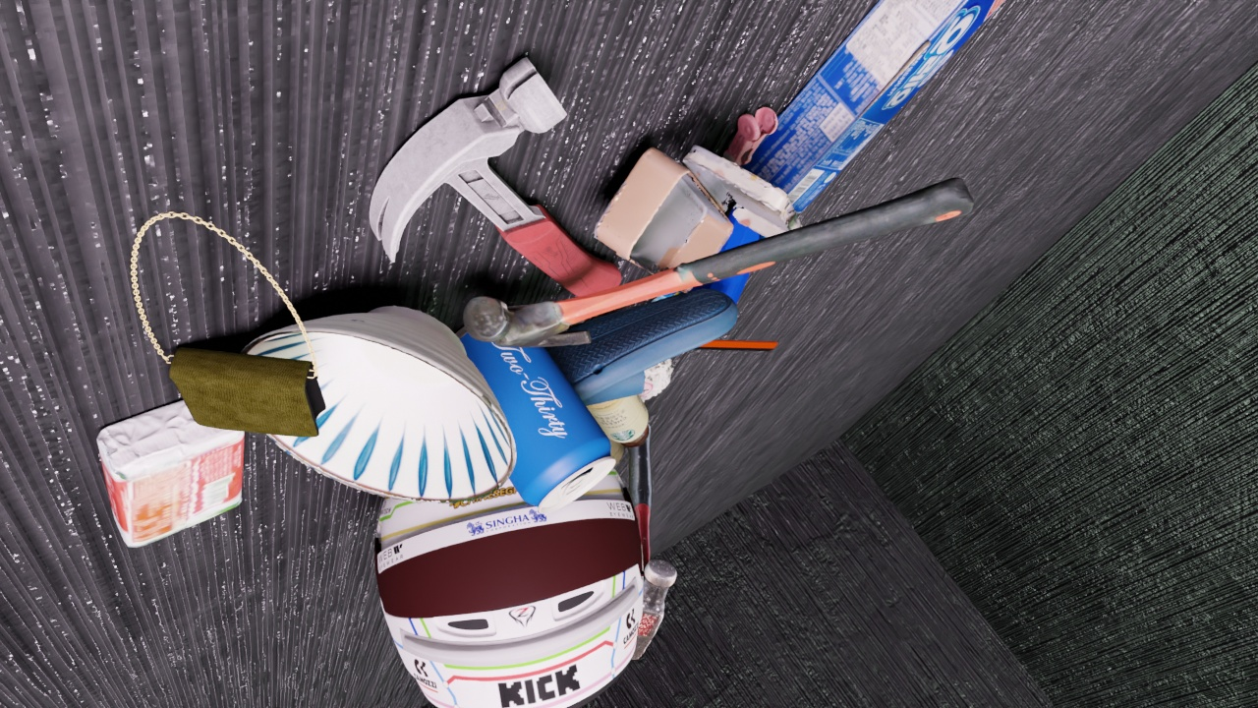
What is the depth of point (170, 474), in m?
0.546
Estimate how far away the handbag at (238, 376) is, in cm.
46.1
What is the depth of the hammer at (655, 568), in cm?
97.5
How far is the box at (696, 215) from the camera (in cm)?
67.9
